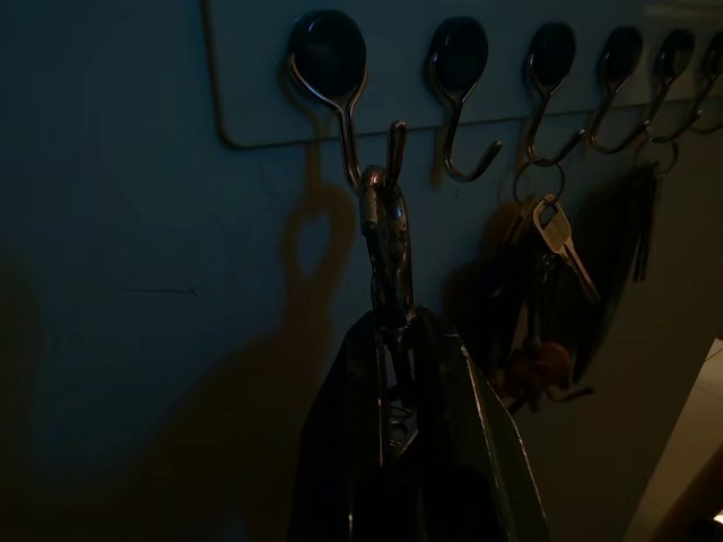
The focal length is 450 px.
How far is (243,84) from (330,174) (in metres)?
0.032

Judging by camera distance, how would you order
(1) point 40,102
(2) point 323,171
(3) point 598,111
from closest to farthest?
1. (1) point 40,102
2. (2) point 323,171
3. (3) point 598,111

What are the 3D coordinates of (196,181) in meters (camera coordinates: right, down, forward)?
(-0.038, -0.021, 0.103)

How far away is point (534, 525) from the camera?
0.061m

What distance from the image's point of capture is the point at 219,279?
0.383 ft

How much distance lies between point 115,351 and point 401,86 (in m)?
0.099

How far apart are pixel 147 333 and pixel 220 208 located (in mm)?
37

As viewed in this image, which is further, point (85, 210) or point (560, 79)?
point (560, 79)

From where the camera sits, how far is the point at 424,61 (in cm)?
12.0

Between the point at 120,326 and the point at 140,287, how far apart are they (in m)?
0.011

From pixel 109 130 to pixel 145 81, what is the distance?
1.2 cm

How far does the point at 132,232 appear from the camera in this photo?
101mm

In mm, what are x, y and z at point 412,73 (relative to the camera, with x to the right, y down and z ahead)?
(14, -53, 120)

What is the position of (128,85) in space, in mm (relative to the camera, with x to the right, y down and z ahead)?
(-46, -37, 88)

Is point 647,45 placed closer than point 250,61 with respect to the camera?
No

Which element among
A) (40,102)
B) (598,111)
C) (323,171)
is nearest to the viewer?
(40,102)

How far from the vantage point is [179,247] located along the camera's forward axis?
108mm

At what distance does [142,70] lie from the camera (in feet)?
0.290

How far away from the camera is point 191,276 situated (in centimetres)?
11.2

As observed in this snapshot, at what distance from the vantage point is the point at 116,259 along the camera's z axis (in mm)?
101

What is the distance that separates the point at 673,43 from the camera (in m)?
0.188

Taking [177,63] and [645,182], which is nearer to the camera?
[177,63]

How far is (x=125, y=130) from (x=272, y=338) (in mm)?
68
